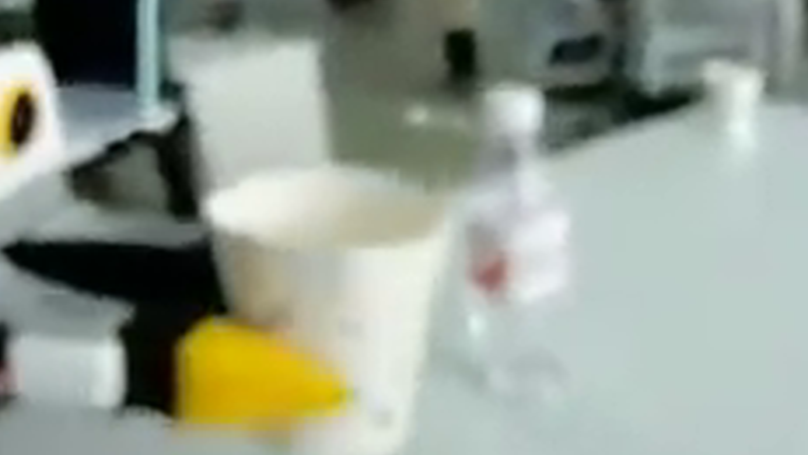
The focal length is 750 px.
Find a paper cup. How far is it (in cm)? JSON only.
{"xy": [334, 253], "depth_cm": 19.6}
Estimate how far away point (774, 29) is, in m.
2.442
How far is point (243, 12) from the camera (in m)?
5.263
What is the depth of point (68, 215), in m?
0.272
